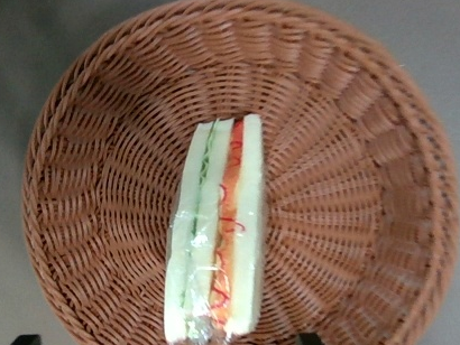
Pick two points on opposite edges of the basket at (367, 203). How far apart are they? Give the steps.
Actual size ≈ 29.0 cm
Edge pixels: (44, 291), (435, 118)
Size in pixels = √((435 − 44)² + (291 − 118)²) = 428 px
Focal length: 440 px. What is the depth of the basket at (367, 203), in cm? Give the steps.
Distance from the camera = focal length × actual size / size in pixels = 440 × 29.0 / 428 = 29.8 cm
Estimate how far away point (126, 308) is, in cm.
35.0
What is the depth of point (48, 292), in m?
0.322
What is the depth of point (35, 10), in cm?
33.3
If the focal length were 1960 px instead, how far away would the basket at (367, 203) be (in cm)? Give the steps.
Distance from the camera = focal length × actual size / size in pixels = 1960 × 29.0 / 428 = 132.8 cm
